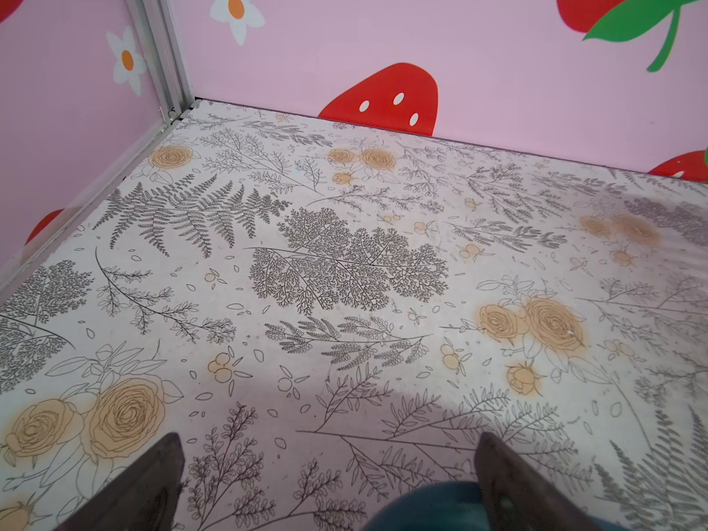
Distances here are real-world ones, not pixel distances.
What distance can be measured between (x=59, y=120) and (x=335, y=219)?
0.27 meters

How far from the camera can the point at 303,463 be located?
0.486ft

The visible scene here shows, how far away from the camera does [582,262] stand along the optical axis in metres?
0.27

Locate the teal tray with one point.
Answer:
(425,505)

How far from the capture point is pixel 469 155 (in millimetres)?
368

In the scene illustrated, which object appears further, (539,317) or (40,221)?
(40,221)

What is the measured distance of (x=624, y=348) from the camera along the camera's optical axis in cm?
22.2

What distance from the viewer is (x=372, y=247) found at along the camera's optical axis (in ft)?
0.83

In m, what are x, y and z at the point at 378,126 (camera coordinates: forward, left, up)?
(0.417, -0.031, 0.176)

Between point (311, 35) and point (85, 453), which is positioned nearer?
point (85, 453)

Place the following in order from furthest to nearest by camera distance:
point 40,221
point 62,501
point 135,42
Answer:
point 135,42
point 40,221
point 62,501

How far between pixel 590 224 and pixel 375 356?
0.864 feet

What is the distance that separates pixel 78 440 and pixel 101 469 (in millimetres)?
21

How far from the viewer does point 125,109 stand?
13.20 inches

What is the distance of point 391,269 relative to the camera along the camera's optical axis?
0.24 metres

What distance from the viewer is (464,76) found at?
1.229ft

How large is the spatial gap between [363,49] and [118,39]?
0.899 feet

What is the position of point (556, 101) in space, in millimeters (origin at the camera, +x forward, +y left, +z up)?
(381, -239, 181)
